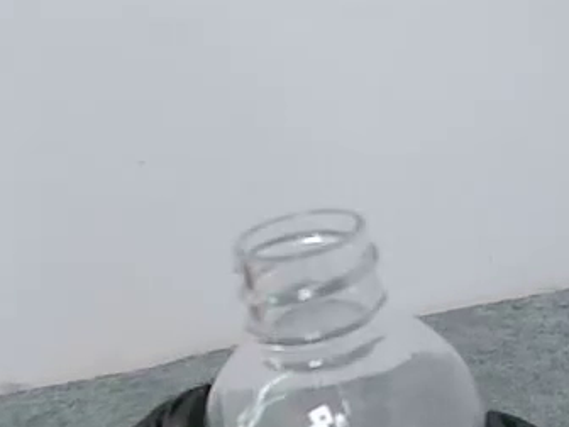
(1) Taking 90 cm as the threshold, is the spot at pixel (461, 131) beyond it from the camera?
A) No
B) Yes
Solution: A
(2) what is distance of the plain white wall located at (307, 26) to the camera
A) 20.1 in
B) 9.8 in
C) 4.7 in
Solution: A
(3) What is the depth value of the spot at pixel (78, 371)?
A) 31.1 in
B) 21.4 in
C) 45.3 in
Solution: B
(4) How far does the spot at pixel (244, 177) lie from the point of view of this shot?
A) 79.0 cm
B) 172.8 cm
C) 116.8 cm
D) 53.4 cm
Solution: D
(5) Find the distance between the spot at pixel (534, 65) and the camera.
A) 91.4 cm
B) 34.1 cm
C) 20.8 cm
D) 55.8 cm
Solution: D
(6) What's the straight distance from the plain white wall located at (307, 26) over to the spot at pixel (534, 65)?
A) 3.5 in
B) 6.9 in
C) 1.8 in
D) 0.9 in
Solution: B
